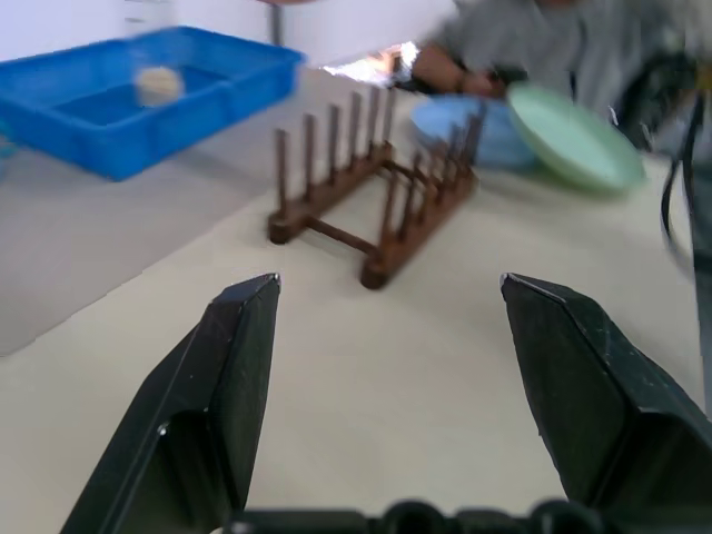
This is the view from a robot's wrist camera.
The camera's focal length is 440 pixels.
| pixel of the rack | (372,189) |
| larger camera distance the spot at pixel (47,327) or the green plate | The green plate. |
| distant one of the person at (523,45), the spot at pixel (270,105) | The person at (523,45). |
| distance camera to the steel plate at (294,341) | Steel plate not visible. |
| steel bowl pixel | No steel bowl in view. |
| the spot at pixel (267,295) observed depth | 91 millimeters. |
